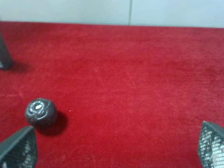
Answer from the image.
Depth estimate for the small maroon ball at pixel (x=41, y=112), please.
15.7in.

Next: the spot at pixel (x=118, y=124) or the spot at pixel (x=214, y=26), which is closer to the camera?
The spot at pixel (x=118, y=124).

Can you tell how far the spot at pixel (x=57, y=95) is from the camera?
19.0in.

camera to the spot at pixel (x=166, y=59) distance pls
21.8in.

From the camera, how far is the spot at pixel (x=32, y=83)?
19.9in.

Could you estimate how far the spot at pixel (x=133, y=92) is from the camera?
19.1in.

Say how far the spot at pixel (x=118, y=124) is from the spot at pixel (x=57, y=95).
6.1in.

